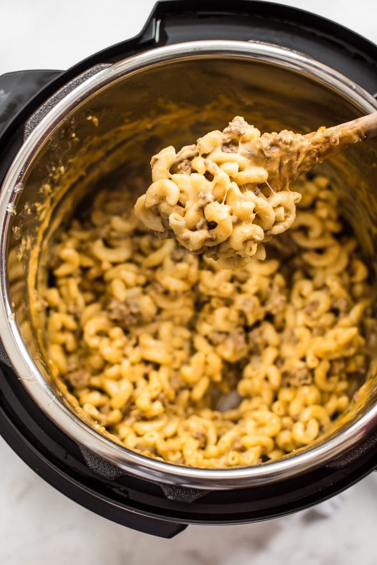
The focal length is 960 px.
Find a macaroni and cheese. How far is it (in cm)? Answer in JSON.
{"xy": [209, 318], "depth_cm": 65.0}
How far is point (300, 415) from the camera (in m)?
0.611
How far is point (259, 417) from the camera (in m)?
0.619
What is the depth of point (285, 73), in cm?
58.8
